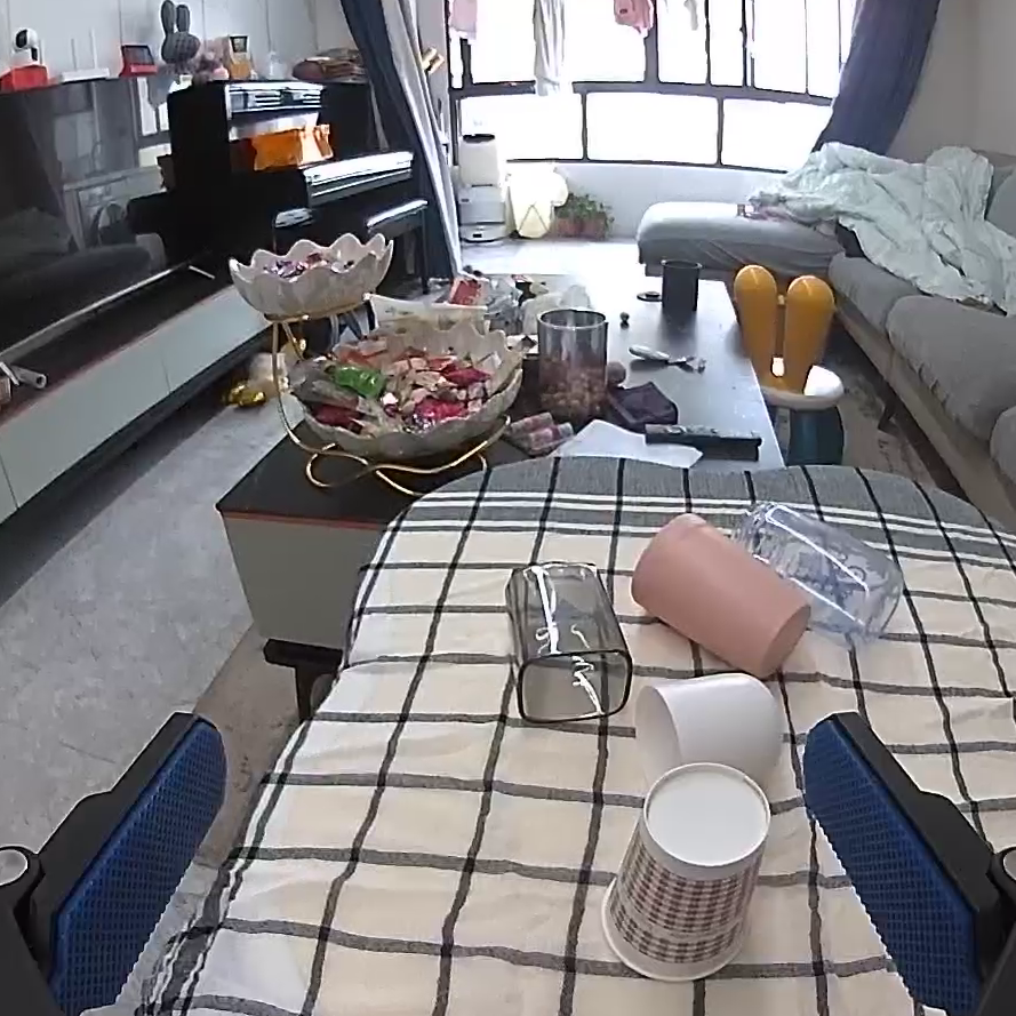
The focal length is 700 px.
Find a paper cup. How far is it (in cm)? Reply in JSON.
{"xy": [678, 902], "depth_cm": 24.1}
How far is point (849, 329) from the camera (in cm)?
218.6
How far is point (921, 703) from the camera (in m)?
0.398
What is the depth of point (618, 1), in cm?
321.9
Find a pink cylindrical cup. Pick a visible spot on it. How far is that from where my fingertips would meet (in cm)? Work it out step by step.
Where the fingertips would meet: at (512, 704), depth ≈ 13.1 cm
Pink cylindrical cup: at (696, 582), depth ≈ 43.8 cm
Ahead = object depth - fingertip depth = 43.8 - 13.1 = 30.7 cm
Right of the fingertips ≈ 11.7 cm
Down from the fingertips ≈ 0.4 cm
Total distance = sqrt(ahead^2 + right^2 + down^2) = sqrt(30.7^2 + 11.7^2 + 0.4^2) = 32.9 cm
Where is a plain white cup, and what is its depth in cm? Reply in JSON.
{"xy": [696, 721], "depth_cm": 32.9}
